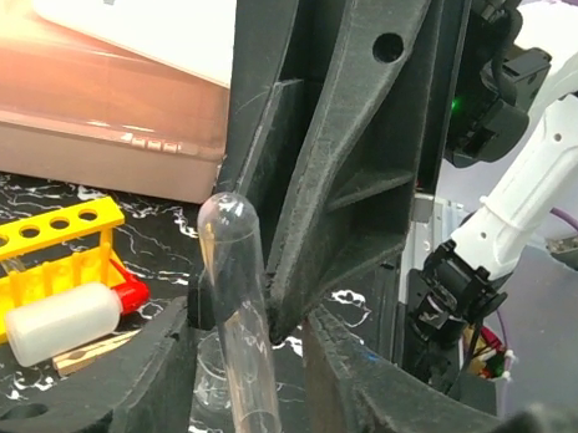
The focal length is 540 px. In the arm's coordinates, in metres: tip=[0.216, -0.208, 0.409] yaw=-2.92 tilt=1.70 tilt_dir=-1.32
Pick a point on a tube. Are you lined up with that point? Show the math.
Tube: pixel (231, 239)
Going straight down, the gripper lands at: (246, 308)
Error right in the image ≈ -0.012 m
Error up in the image ≈ -0.017 m (measured parallel to the ground, though from here the point appears above the landing spot)
Image right, in the arm's axes = (cos(yaw), sin(yaw)) = (cos(-2.92), sin(-2.92)) = (-0.976, -0.220)
Image up, in the arm's axes = (-sin(yaw), cos(yaw)) = (0.220, -0.976)
Move = error right · image right + error up · image up = -0.012 · (-0.976, -0.220) + (-0.017) · (0.220, -0.976) = (0.008, 0.019) m
New position = tip + move = (0.216, -0.208) + (0.008, 0.019) = (0.224, -0.189) m
Distance to move = √(0.008² + 0.019²) = 0.021 m
Lined up (within 0.02 m)? 0.021 ≥ 0.02, so no
